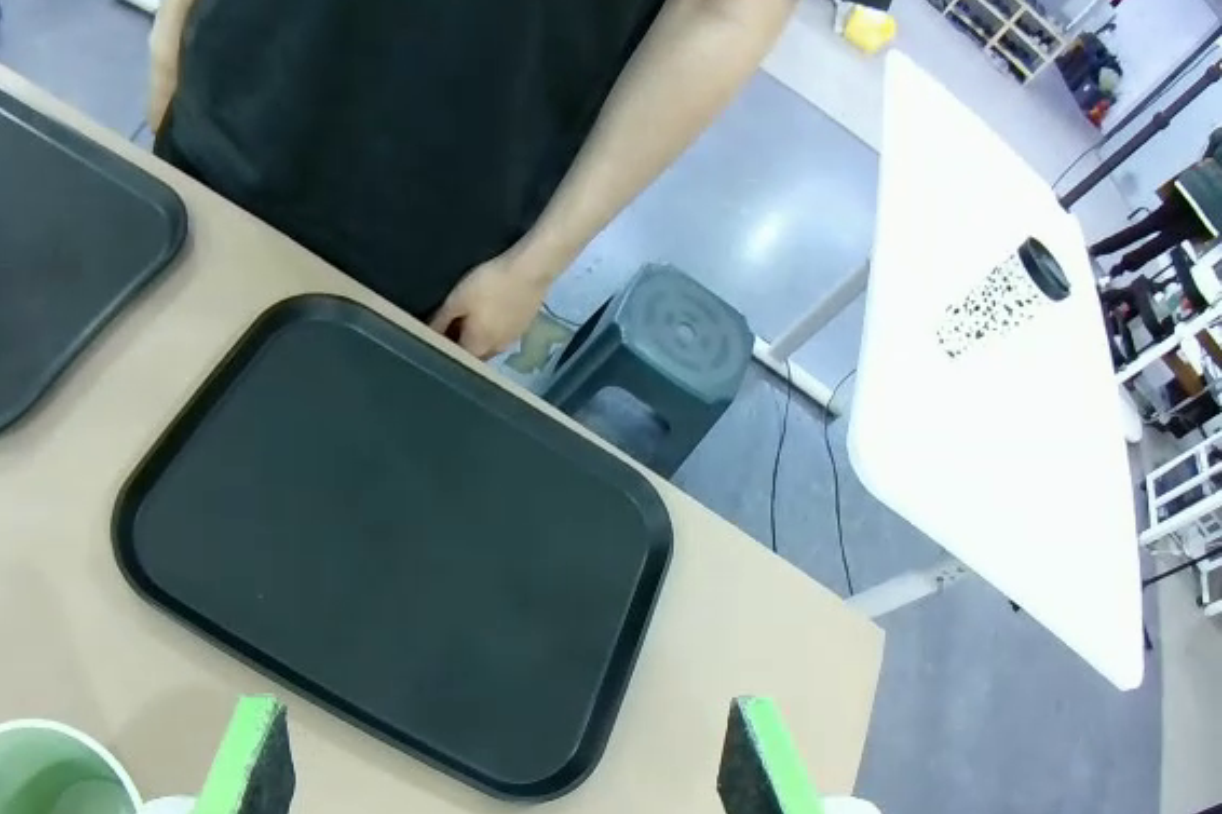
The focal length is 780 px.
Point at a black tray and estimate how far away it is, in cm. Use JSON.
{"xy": [365, 519], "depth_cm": 49.8}
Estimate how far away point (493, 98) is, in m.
0.498
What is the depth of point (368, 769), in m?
0.434
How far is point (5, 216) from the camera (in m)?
0.482
